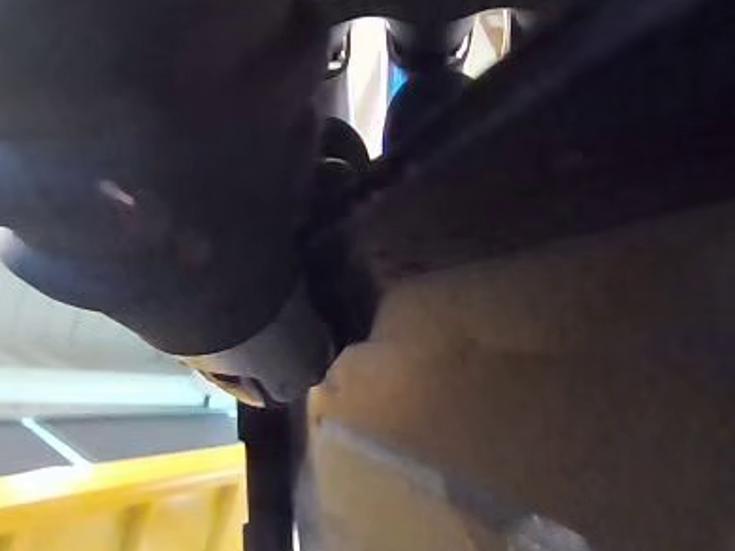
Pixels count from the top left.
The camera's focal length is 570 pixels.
<question>How much is the distance from the surface at x=673, y=70 to the surface at x=447, y=429 in inches? Round it. Say it as you would aloud.</question>
<answer>two inches</answer>
<question>How much is the distance from the surface at x=387, y=444 to the surface at x=398, y=159 in inches? Round it. Say it as you would aloud.</question>
<answer>two inches</answer>
<question>How much distance separates the camera from the surface at x=428, y=259 in inches? Round it. Say it as you would aloud.</question>
<answer>three inches</answer>
